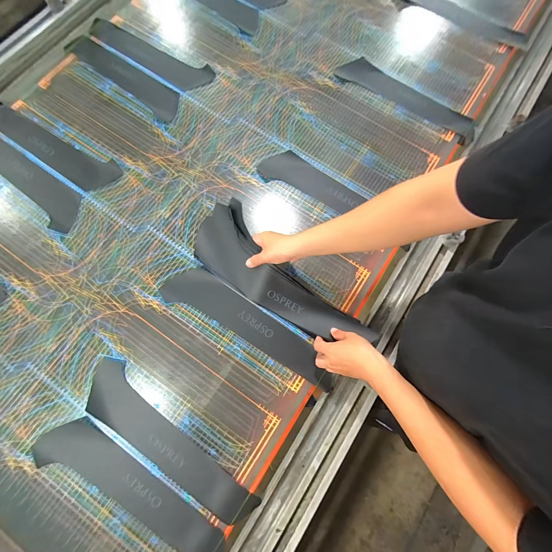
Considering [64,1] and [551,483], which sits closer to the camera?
[551,483]

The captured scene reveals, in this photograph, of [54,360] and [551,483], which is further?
[54,360]

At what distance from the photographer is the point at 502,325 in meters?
0.25

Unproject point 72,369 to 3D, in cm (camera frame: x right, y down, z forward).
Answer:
(-45.2, 20.8, 55.8)

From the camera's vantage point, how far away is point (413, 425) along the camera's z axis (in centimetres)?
35.7

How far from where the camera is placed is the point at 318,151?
0.68 metres

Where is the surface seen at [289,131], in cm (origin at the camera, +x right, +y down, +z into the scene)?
(3.7, -40.1, 69.9)

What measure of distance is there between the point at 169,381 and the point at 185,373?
35 millimetres

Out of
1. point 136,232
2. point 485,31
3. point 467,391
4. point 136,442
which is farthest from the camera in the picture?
point 485,31

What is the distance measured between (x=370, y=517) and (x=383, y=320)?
1116mm

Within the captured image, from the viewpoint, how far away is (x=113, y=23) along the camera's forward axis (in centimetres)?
78.5

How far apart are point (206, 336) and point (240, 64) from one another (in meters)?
0.79

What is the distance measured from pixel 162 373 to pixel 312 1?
3.958 ft

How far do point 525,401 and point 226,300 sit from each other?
506mm

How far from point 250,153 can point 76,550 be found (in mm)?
936

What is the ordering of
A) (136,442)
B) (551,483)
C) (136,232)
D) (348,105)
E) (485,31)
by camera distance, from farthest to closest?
(485,31), (348,105), (136,232), (136,442), (551,483)

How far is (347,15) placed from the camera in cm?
82.2

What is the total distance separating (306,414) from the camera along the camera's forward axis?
1.800 ft

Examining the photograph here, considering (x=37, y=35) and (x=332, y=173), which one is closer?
(x=332, y=173)

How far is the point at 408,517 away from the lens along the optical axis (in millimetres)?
1136

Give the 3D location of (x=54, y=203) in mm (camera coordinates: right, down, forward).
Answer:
(-566, -185, 641)

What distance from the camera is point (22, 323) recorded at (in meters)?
0.58

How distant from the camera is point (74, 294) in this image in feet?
1.95
